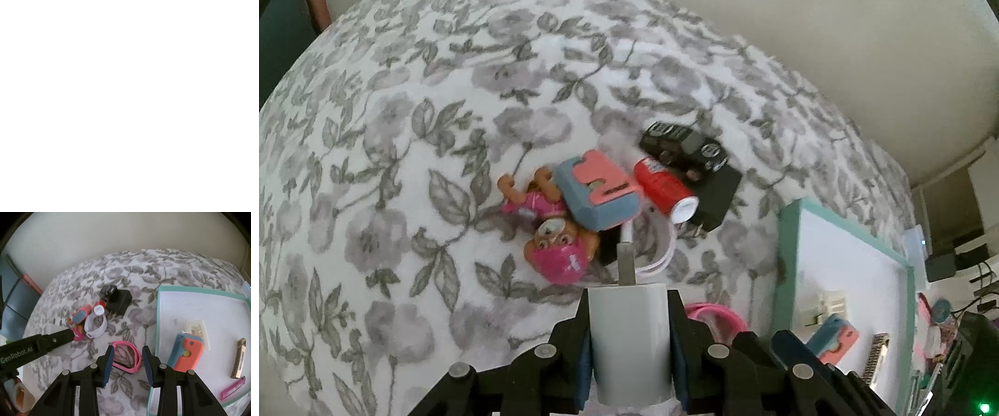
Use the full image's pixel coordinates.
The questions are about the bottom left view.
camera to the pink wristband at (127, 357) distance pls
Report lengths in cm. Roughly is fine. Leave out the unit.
17
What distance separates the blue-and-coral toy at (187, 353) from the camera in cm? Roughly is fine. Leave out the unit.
10
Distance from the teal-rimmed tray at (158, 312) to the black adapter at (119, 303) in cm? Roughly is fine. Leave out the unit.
8
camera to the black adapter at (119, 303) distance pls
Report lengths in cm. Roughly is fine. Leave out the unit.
19
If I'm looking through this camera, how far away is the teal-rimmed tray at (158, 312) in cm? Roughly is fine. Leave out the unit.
16
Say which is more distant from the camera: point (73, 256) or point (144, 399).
point (73, 256)
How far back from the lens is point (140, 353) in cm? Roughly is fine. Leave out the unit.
16
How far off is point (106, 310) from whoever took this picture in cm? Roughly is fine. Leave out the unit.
23
